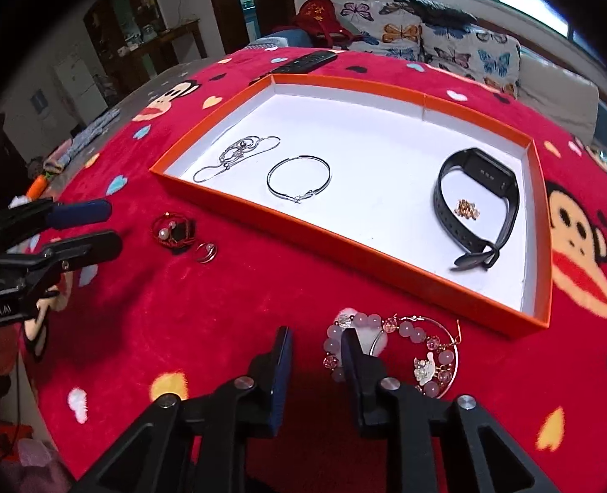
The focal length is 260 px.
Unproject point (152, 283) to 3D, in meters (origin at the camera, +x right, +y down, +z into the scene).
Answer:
(-0.108, 0.024, 0.156)

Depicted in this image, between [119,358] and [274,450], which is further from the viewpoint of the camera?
[119,358]

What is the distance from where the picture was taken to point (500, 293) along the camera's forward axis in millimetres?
116

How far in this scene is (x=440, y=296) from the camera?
11.1cm

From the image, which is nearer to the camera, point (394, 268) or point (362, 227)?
point (394, 268)

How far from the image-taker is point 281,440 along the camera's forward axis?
0.098 meters

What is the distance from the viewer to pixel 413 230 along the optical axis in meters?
0.148

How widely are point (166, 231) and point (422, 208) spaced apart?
0.613 ft

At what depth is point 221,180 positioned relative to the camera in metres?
0.202

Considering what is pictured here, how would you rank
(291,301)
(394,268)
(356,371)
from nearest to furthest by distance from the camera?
(356,371), (394,268), (291,301)

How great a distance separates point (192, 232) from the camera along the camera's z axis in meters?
0.175

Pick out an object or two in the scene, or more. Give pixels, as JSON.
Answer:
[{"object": "pink bead bracelet", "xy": [391, 353]}]

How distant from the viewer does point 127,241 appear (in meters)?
0.183

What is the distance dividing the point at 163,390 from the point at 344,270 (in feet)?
0.429

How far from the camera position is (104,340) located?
13.7cm

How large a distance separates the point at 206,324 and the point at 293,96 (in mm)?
267

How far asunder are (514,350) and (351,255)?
114 mm

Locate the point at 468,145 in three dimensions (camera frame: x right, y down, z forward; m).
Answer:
(0.152, -0.098, 0.188)
